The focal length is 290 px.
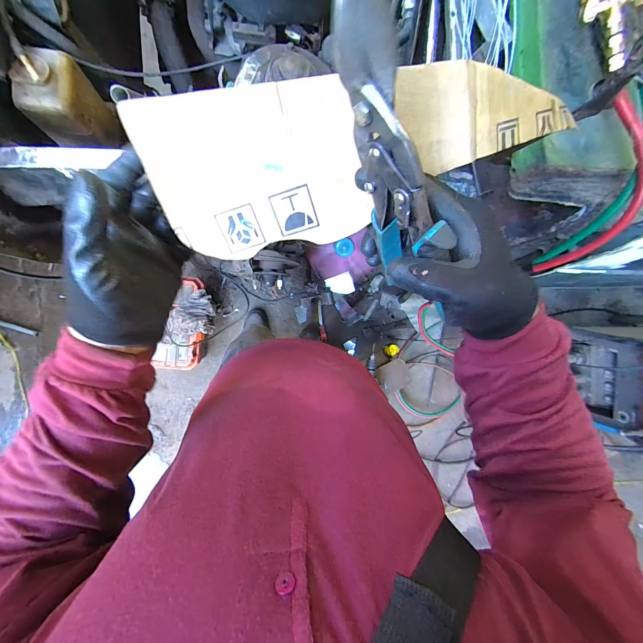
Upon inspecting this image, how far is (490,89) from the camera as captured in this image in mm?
206

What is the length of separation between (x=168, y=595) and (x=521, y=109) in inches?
16.39

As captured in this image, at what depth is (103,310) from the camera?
22.8 cm

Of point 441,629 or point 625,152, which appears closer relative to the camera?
point 441,629

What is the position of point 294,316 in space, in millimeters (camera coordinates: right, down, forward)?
(-137, -24, 1438)

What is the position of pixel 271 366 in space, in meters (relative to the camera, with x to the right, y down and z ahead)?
(-0.073, 0.067, 0.422)

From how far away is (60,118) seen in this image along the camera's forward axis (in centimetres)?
43.0

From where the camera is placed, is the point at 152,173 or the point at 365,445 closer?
the point at 152,173

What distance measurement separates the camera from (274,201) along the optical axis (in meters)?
0.240

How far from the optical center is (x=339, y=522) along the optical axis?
0.676 ft

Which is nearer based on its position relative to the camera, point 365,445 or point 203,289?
point 365,445

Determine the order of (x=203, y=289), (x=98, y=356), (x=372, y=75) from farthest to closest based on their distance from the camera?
(x=203, y=289), (x=98, y=356), (x=372, y=75)

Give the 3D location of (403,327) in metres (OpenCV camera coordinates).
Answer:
(0.421, 0.029, 1.474)

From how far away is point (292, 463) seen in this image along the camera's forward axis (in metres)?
0.252

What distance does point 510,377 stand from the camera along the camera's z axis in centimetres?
26.0

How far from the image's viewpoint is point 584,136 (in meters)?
0.381

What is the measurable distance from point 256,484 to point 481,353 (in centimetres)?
23.1

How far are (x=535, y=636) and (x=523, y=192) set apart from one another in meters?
0.472

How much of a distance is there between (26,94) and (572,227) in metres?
0.851

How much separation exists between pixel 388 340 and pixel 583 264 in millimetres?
982

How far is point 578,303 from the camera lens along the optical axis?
1621 millimetres

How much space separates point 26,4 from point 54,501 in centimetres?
64.9

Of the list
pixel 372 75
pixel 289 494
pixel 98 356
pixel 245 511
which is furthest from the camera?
pixel 98 356
